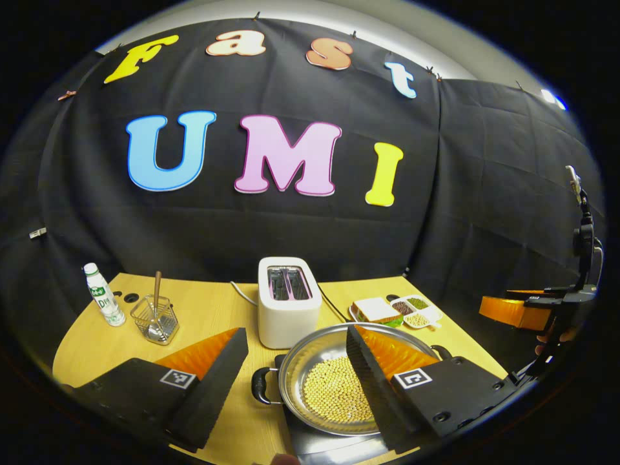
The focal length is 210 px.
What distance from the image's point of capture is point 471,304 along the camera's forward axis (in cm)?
70.9

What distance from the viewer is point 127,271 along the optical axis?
600 millimetres

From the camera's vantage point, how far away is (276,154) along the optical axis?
0.663 metres

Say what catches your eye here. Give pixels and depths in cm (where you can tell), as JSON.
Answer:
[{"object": "wire holder", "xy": [155, 318]}, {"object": "black induction cooktop", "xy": [329, 450]}, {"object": "bottle", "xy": [103, 294]}, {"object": "steel pot", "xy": [329, 387], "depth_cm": 25.0}, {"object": "white toaster", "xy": [287, 300], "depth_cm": 37.4}]

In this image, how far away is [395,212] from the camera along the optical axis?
892 mm

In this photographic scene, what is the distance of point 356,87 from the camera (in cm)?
62.4

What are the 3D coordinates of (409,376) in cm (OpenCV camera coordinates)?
(4.4, 7.0, 6.1)

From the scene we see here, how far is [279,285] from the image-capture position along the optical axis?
0.428m

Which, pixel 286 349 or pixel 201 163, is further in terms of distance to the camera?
pixel 201 163

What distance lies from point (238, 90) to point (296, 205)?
0.533 m

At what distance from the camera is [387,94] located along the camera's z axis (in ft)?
2.184

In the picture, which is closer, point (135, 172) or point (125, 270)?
point (135, 172)

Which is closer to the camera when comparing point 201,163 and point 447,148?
point 201,163

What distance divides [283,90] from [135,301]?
3.051 feet

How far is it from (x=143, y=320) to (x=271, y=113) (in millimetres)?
776

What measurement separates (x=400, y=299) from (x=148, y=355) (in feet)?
2.343

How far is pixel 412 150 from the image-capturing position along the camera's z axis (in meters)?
0.799

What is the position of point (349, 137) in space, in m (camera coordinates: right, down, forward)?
(0.150, -0.404, 0.705)
